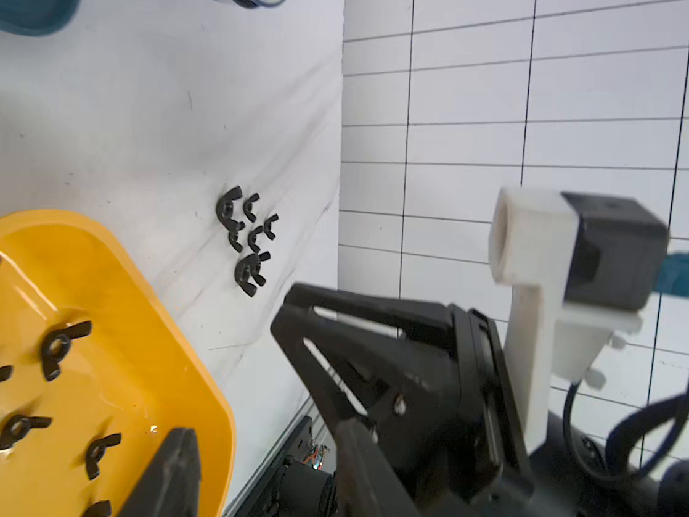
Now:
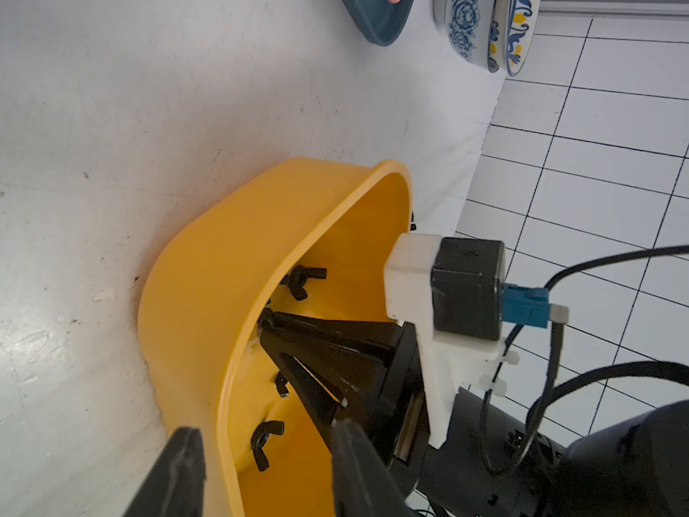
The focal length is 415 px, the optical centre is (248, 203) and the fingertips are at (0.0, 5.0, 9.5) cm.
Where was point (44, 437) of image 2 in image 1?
out of view
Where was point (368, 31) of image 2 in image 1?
[16, 20]
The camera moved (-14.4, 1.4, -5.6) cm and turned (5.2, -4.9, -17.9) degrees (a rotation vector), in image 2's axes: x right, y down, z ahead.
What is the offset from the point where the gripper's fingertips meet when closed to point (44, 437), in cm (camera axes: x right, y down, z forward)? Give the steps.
Match in image 1: out of view, so can't triangulate
Depth ≈ 16.7 cm
Right of the camera ≈ -8.3 cm
Down from the camera ≈ 8.8 cm
Offset = (right, down, depth) − fingertips = (-8.3, 8.8, 16.7) − (0.0, 5.0, 9.5) = (-8.3, 3.8, 7.2) cm
Would the fingertips close on that exact spot? no
